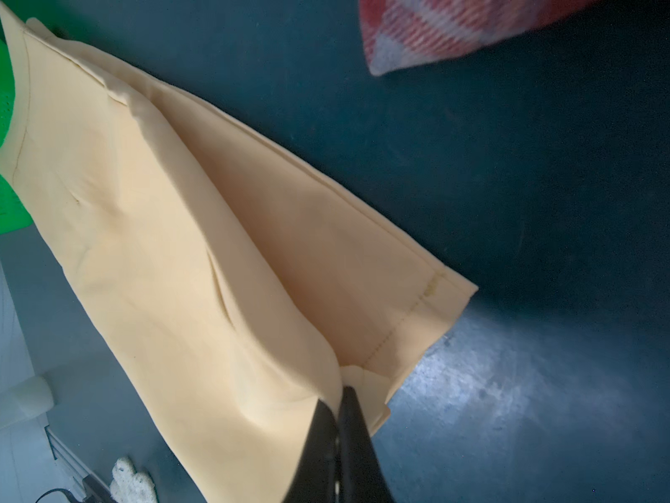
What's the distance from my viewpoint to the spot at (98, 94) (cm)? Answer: 18.5 cm
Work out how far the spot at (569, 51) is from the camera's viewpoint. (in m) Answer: 0.085 m
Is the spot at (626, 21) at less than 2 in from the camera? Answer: no
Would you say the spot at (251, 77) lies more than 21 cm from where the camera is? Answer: no
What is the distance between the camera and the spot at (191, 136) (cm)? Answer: 16.2 cm
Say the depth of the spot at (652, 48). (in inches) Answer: 3.0 in
